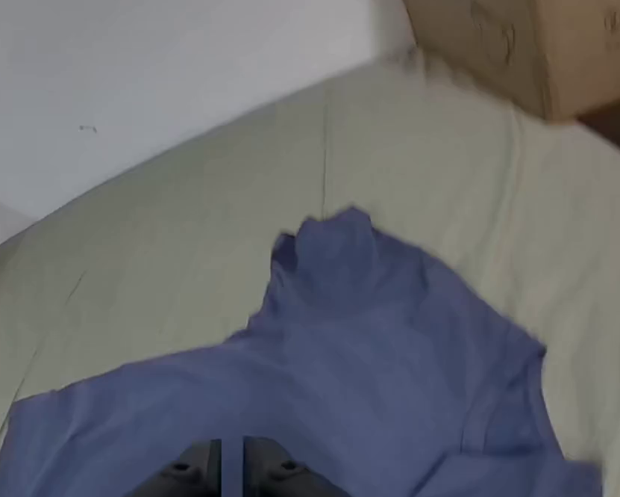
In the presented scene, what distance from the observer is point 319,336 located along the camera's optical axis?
42.0 centimetres

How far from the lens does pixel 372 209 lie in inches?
22.79

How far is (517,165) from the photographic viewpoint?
54.4 centimetres

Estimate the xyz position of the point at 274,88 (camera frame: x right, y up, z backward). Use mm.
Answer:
(-82, 427, -1085)

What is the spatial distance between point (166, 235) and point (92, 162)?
0.564 metres

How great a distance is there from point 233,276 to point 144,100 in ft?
2.360

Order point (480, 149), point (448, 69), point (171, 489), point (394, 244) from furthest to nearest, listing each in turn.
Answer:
point (448, 69), point (480, 149), point (394, 244), point (171, 489)

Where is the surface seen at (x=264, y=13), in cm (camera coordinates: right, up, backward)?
(-9.2, 59.1, -96.2)

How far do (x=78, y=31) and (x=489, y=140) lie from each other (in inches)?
38.63

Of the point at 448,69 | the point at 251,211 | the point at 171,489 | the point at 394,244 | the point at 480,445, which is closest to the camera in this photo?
the point at 171,489

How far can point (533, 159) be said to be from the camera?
542 millimetres

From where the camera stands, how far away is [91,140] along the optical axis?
1.067 metres

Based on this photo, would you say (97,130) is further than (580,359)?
Yes

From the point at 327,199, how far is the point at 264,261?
142mm

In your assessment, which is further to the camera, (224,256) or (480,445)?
(224,256)

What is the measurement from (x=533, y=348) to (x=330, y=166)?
0.462 m

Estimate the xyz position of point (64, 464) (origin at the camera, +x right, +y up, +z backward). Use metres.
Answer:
(-0.270, -0.247, -0.382)

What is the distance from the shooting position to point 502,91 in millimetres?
669

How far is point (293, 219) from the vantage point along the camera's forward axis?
62.9 cm

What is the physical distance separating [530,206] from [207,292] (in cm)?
43.7

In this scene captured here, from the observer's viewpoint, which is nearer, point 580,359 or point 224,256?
point 580,359

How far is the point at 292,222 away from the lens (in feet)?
2.047

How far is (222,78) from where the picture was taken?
1.045 m
